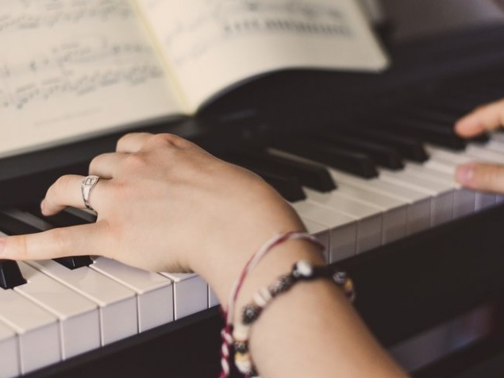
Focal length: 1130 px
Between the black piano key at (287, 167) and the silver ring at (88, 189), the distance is 18.8 cm.
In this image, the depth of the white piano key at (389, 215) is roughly 72.6 cm.
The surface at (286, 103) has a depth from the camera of 84.9 cm.
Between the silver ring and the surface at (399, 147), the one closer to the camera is the silver ring.
